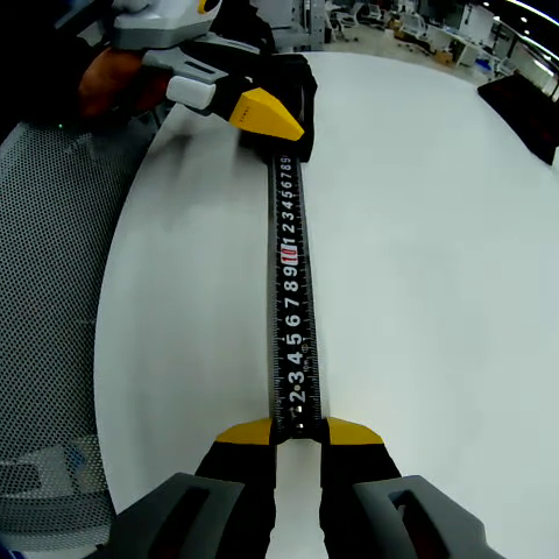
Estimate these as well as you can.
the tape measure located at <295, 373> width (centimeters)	2.1
